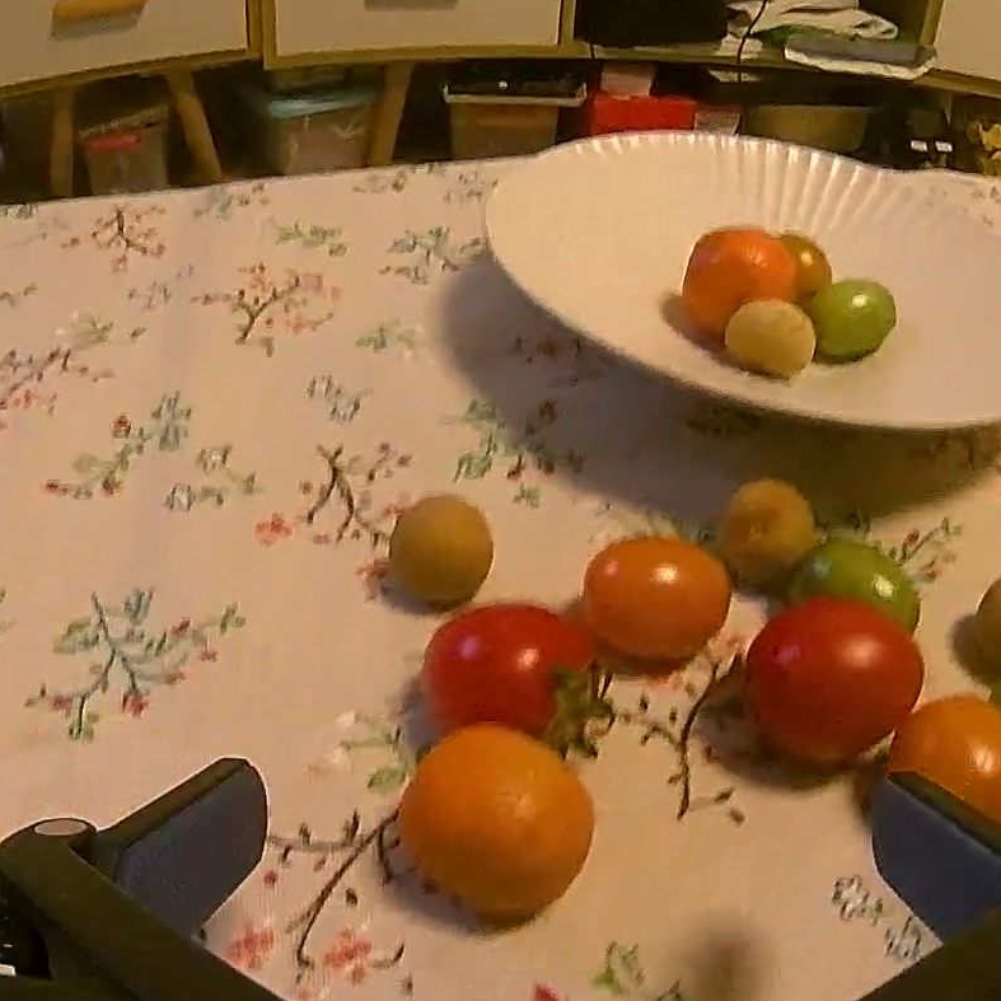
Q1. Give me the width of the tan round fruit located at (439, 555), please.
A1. 1.0 inches

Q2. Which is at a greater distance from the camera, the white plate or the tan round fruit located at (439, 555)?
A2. The white plate

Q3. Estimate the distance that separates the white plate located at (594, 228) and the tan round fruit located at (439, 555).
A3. 6.7 inches

